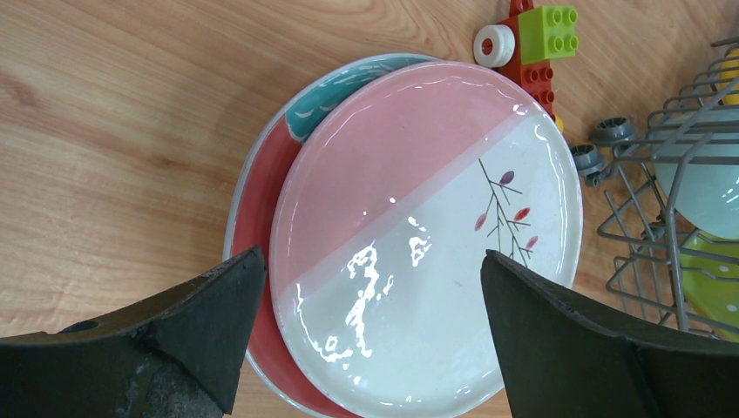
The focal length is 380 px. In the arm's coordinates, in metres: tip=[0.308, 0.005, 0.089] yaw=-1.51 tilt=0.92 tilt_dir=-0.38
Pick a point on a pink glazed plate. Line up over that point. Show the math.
Pink glazed plate: at (432, 176)
Spot straight below the gripper: (329, 239)
Error right in the image ≈ 0.060 m
Error up in the image ≈ 0.032 m
Image right, in the arm's axes = (cos(yaw), sin(yaw)) = (cos(-1.51), sin(-1.51)) = (0.061, -0.998)
Image up, in the arm's axes = (-sin(yaw), cos(yaw)) = (0.998, 0.061)
Move = error right × image right + error up × image up = 0.060 × (0.061, -0.998) + 0.032 × (0.998, 0.061) = (0.036, -0.058) m
New position = tip + move = (0.308, 0.005) + (0.036, -0.058) = (0.344, -0.053) m
Length of the move = √(0.036² + (-0.058)²) = 0.068 m
Lined up before the move (within 0.02 m)? 0.068 ≥ 0.02, so no
